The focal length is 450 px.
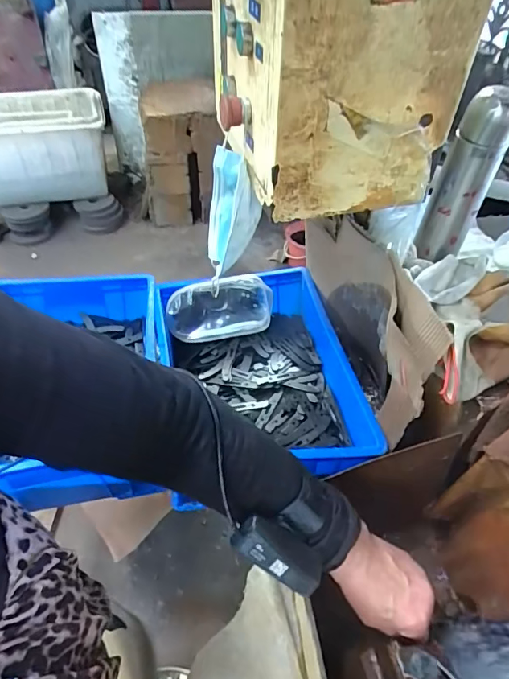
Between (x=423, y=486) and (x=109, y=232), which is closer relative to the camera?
(x=423, y=486)

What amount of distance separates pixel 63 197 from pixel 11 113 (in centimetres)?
45.6

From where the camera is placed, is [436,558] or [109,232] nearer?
[436,558]

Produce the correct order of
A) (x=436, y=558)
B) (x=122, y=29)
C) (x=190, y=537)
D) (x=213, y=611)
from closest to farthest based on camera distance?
(x=436, y=558)
(x=213, y=611)
(x=190, y=537)
(x=122, y=29)

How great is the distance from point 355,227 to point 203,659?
2.063 feet

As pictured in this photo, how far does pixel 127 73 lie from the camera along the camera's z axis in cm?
207.9

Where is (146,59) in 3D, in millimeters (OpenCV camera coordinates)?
(-500, -1300, 2118)

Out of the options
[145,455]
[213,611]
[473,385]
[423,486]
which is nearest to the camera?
[145,455]

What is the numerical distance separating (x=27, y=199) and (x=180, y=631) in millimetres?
1884

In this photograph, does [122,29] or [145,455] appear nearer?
[145,455]

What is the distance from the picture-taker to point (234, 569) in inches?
47.91

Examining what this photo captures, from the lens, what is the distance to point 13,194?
2057 millimetres

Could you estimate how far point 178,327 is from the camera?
2.769 feet

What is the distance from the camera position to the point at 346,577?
40.3 centimetres

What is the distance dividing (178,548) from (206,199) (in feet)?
4.832

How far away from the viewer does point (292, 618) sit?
1.632 ft

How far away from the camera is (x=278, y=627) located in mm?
488

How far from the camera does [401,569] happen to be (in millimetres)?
423

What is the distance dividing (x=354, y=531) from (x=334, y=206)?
1.137 ft

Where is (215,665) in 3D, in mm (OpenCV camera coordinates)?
(-49, 408, 561)

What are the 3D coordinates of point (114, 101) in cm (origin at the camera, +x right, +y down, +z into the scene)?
(-67.7, -115.0, 220.8)

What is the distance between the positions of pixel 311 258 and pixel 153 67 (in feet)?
6.159

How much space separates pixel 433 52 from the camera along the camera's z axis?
43.7cm
